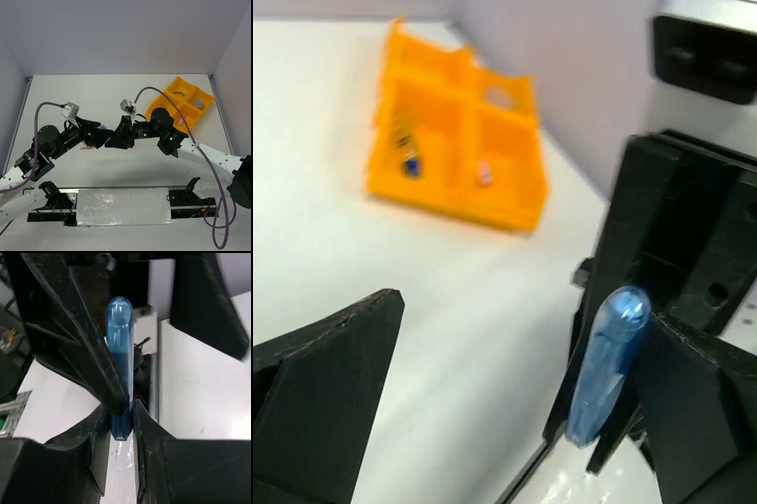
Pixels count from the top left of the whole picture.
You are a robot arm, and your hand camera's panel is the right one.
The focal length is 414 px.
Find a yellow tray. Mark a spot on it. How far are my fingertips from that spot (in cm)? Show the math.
Where the fingertips would meet: pixel (510, 301), depth ≈ 14.9 cm
Yellow tray: pixel (506, 215), depth ≈ 58.2 cm
Forward = object depth − fingertip depth = 58.2 − 14.9 = 43.3 cm
Right of the fingertips ≈ -2.3 cm
Down from the fingertips ≈ -7.3 cm
Distance = √(forward² + right² + down²) = √(43.3² + (-2.3)² + (-7.3)²) = 44.0 cm
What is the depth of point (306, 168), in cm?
49.7
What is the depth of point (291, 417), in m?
0.083
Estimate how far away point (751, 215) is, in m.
0.144
